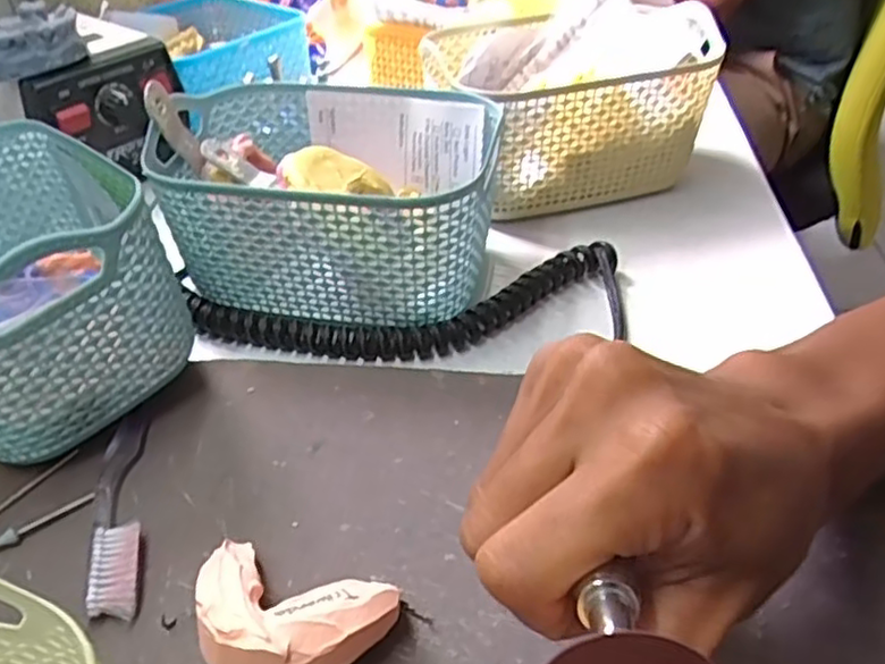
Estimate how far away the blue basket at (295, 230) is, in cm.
39.1
